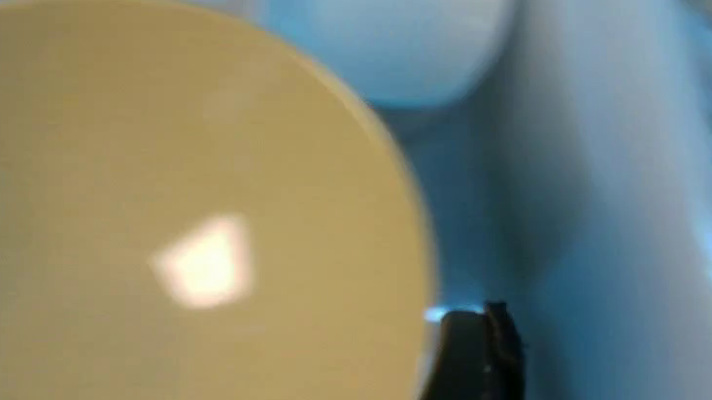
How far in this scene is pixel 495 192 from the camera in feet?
1.597

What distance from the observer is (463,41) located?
17.53 inches

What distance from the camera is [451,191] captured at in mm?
482

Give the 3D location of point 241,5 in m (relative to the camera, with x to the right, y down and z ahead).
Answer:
(-0.066, -0.113, 0.506)

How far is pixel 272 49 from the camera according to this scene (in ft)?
0.951

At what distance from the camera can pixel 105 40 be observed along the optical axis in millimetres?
287

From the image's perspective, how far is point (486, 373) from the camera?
0.098 meters

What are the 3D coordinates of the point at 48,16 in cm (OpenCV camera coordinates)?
(-9.6, -5.7, 27.7)

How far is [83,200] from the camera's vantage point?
1.008 feet

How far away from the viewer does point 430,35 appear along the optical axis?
44.5 centimetres

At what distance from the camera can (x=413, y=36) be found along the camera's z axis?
445 millimetres
